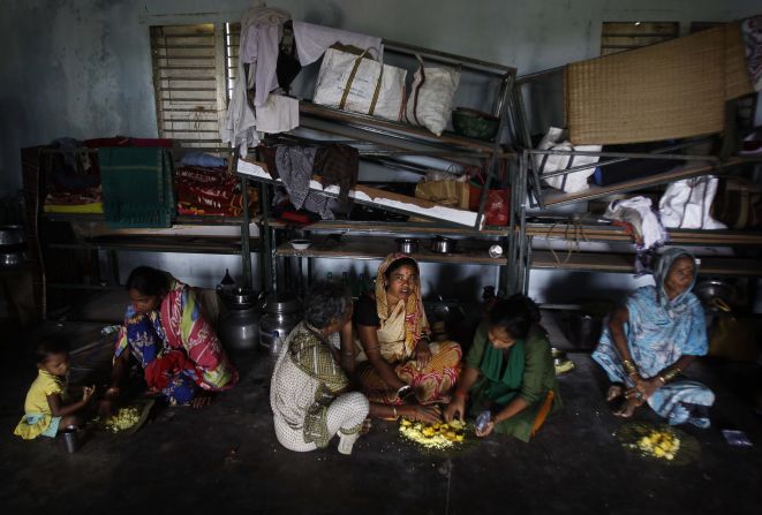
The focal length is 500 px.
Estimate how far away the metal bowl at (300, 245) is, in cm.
469.5
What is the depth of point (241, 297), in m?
4.312
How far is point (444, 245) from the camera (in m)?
4.613
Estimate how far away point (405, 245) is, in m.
4.598
